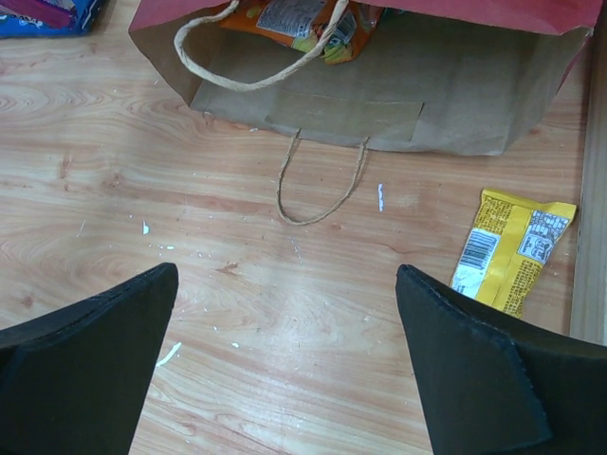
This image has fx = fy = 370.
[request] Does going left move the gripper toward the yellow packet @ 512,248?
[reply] no
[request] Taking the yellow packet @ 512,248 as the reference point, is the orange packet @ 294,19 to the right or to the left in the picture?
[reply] left
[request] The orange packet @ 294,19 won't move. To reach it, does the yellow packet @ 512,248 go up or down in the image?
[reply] up
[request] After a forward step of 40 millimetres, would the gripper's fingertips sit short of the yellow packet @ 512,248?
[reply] yes
